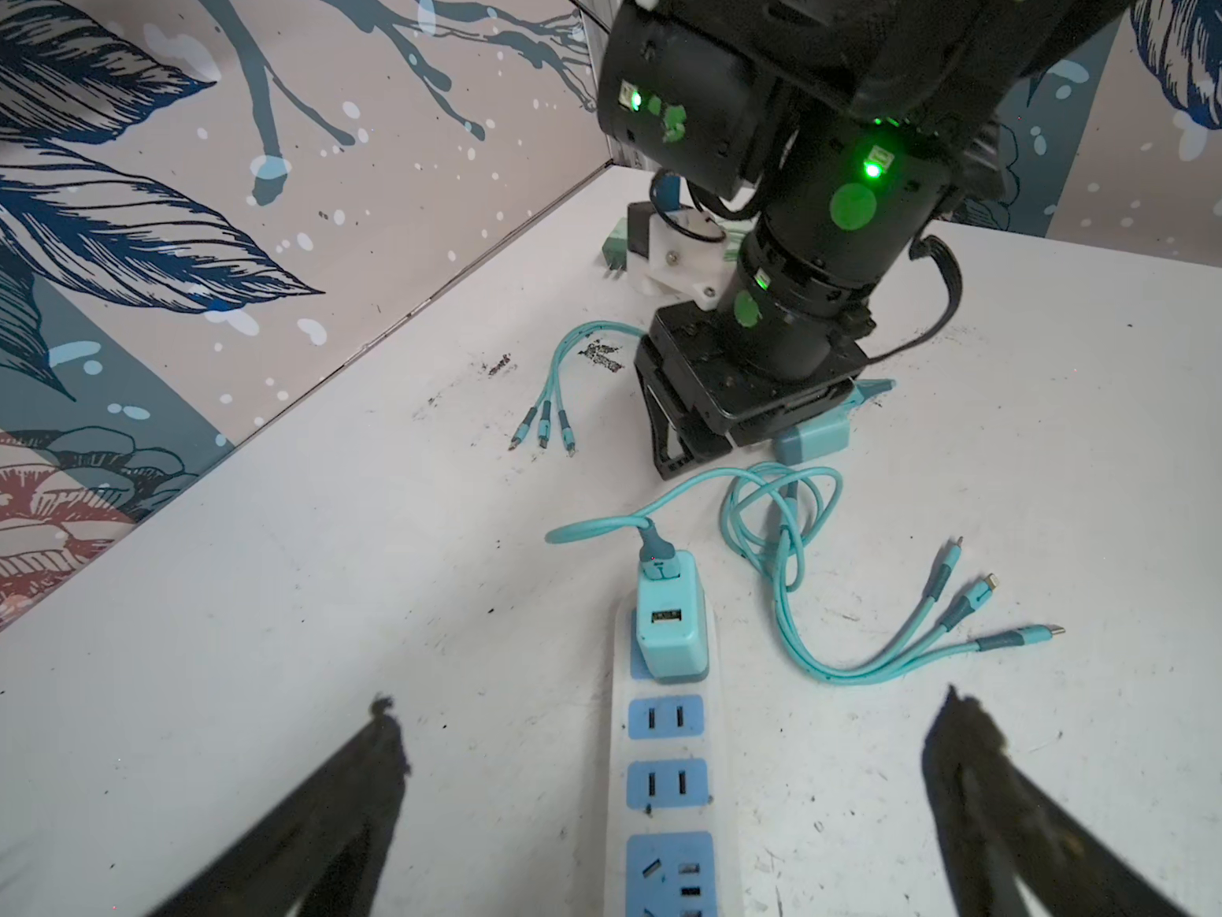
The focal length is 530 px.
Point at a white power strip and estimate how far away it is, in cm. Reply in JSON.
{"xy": [674, 859], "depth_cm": 20.4}
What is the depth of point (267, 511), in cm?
39.9
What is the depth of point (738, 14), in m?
0.165
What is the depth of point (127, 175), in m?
0.387
